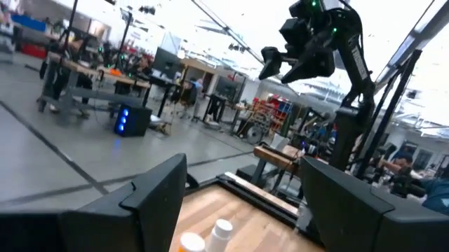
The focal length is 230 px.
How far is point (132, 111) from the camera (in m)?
3.390
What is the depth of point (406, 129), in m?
4.232
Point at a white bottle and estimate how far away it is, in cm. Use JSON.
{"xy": [220, 234], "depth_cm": 46.0}
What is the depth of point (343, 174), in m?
0.085
